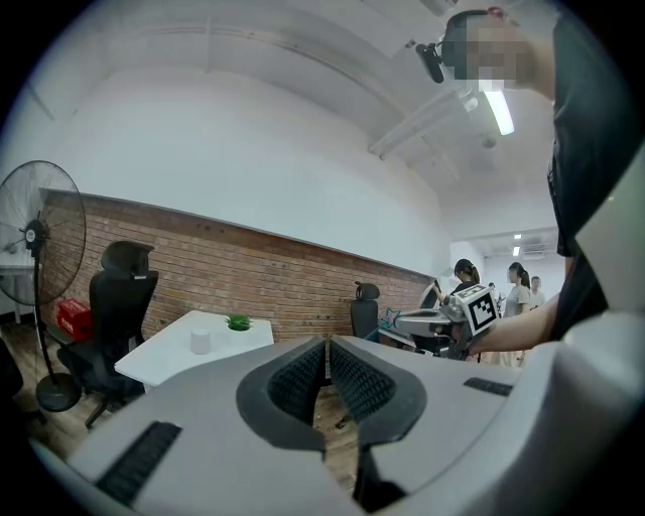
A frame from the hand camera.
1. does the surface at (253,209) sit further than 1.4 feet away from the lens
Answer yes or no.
yes
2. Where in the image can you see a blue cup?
no blue cup visible
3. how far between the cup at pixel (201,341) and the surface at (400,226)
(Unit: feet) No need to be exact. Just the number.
7
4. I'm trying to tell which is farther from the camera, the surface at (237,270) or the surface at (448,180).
surface at (448,180)
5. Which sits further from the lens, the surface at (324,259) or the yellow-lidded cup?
not in this picture
